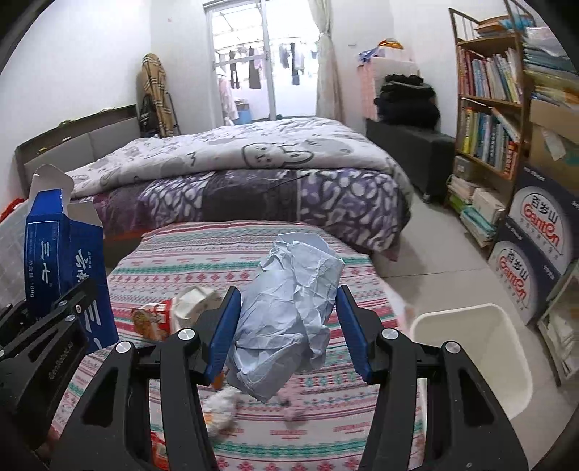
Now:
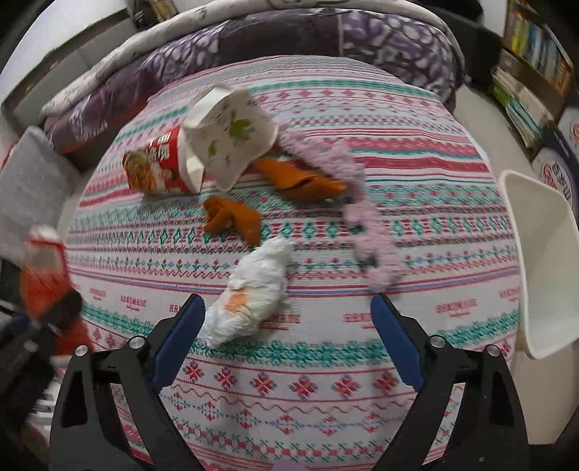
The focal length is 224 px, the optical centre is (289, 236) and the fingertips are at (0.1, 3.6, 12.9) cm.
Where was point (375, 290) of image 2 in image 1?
[288, 419]
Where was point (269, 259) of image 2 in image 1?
[226, 399]
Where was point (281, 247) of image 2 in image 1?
[232, 393]
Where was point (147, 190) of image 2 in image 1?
[146, 337]
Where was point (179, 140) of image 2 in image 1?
[171, 313]
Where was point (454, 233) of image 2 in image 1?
[352, 381]
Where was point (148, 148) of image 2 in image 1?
[149, 311]
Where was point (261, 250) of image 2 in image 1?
[221, 393]
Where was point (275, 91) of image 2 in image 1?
[240, 270]
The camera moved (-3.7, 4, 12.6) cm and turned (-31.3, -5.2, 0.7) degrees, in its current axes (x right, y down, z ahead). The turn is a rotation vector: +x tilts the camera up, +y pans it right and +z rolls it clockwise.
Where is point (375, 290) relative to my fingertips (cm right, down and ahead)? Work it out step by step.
In image 1: (288, 419)
Lens distortion: too large to triangulate
Depth ≈ 13.6 cm
Right of the camera ≈ 5.6 cm
Down from the camera ≈ 3.5 cm
From the fingertips = (right, down, depth) - fingertips = (5.6, 3.5, 13.6) - (0.1, 3.6, 12.9) = (5.5, -0.1, 0.7) cm
Is that point where the fingertips would close? no
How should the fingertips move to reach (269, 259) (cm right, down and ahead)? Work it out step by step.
In image 1: (226, 399)
Lens distortion: too large to triangulate
Depth ≈ 14.8 cm
Right of the camera = (x - centre x) * depth / focal length = (269 - 289) * 14.8 / 224 = -1.3 cm
Down from the camera = (y - centre y) * depth / focal length = (259 - 236) * 14.8 / 224 = 1.5 cm
From the fingertips = (right, down, depth) - fingertips = (-1.3, 1.5, 14.8) - (0.1, 3.6, 12.9) = (-1.4, -2.1, 1.9) cm
Is that point where the fingertips would close? no
